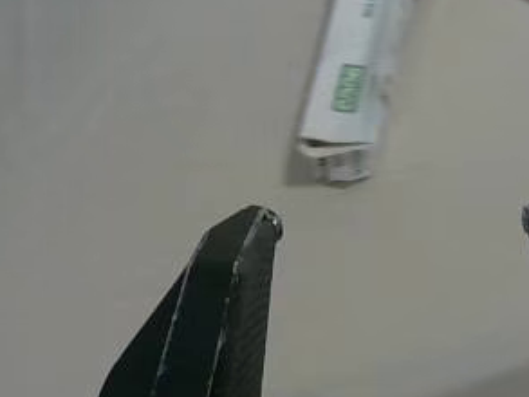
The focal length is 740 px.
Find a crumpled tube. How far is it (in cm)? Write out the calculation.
Location: (374, 35)
Endpoints: (328, 12), (403, 39)
Apparent size = sqrt((403 - 328)^2 + (39 - 12)^2) = 80 px
Physical size: about 3.3 cm
Distance = focal length * physical size / apparent size = 740 * 3.3 / 80 = 30.5 cm
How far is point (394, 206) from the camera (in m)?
0.29
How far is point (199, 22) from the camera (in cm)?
36.5
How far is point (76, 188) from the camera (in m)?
0.33
